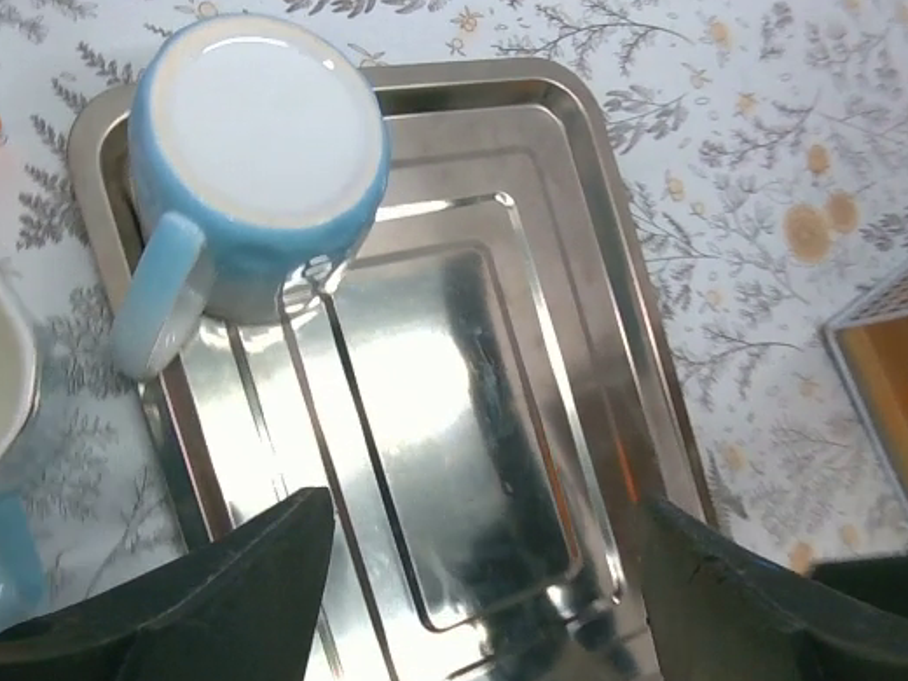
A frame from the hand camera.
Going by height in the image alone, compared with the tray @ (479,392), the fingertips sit lower.
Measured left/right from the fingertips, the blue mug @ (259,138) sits 7.1 centimeters to the left.
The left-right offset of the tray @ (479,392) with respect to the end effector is 0.4 centimeters to the left.
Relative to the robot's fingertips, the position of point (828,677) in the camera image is lower.
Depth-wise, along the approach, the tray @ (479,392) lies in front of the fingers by 14.6 centimeters.
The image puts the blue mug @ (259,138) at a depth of 21.4 centimeters.
